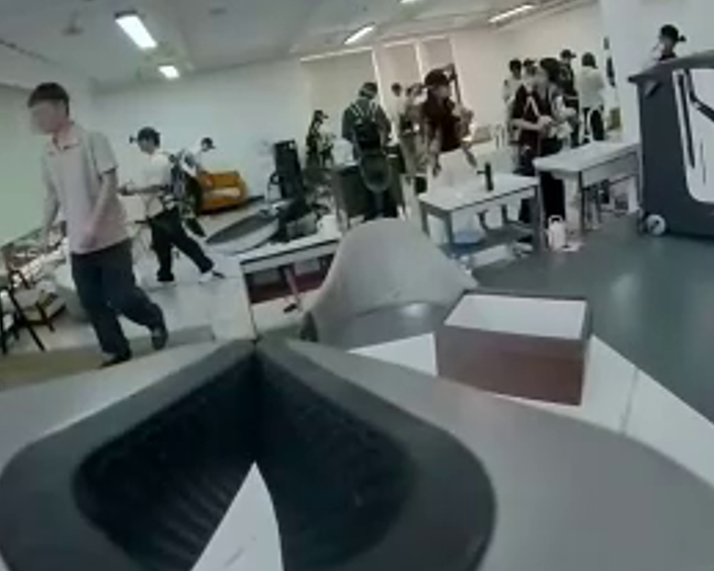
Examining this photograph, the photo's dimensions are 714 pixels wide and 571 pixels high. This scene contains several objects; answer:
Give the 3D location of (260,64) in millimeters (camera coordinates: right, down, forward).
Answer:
(-1247, -2945, 4984)

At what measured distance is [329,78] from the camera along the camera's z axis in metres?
5.341

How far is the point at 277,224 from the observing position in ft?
7.716

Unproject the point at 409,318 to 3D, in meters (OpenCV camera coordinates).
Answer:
(0.169, 0.108, 1.432)

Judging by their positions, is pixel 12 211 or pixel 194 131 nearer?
pixel 12 211

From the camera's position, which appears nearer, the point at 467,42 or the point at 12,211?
the point at 12,211

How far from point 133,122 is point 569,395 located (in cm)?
577.1

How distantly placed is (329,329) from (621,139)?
3101mm

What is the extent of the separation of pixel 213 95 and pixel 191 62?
558 millimetres

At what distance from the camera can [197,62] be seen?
459.0cm

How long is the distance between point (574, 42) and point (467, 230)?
17.221 ft

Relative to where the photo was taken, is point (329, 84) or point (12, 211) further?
point (329, 84)

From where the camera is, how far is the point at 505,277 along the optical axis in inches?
103.31

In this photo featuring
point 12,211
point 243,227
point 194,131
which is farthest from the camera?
point 194,131

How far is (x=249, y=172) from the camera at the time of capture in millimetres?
5551

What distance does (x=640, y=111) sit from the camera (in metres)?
2.387

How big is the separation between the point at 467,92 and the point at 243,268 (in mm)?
4739

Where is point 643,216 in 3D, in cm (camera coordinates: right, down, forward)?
(193.6, -33.5, 266.2)

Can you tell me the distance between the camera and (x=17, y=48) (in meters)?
3.048

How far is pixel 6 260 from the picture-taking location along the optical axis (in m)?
3.244

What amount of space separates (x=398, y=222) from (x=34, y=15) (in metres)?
3.777

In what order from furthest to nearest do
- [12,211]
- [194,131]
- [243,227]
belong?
[194,131] → [12,211] → [243,227]

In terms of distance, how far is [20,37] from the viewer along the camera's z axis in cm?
278.0
